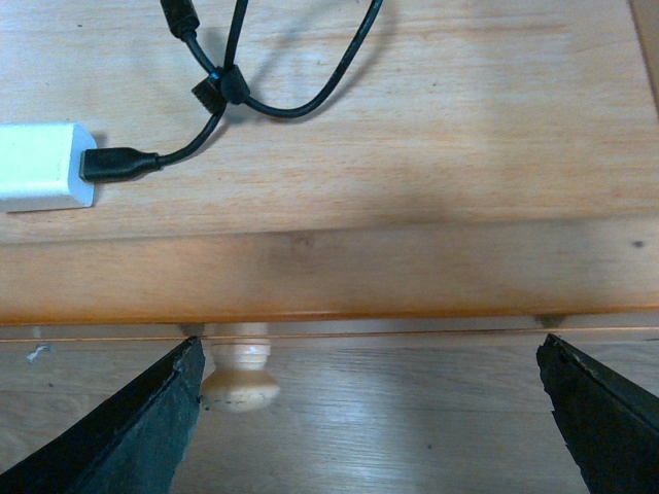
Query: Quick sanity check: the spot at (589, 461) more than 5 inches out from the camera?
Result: No.
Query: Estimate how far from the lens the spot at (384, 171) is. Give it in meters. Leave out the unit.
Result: 0.17
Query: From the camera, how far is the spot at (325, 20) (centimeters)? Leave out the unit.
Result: 20
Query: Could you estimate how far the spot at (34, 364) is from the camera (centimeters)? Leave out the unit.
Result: 50
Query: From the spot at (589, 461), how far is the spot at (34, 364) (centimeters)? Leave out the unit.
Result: 60
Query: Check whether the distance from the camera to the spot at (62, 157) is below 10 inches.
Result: Yes.
